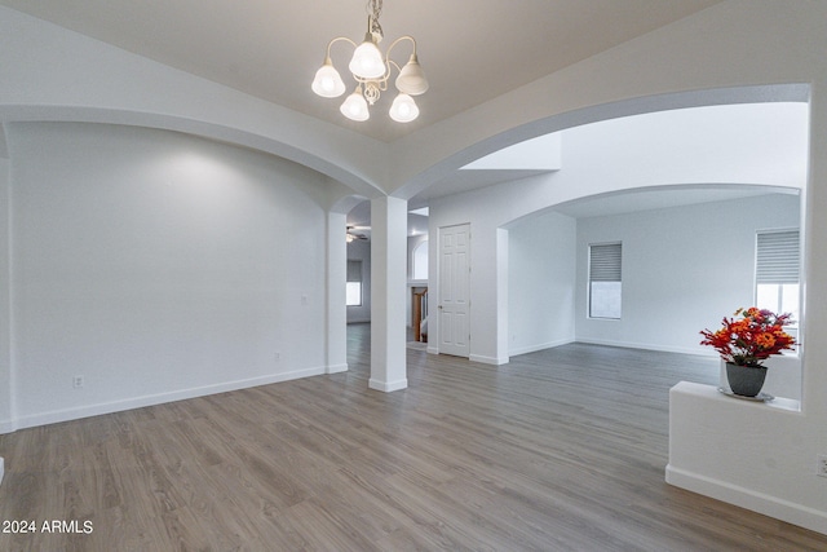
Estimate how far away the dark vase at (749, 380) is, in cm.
228.7
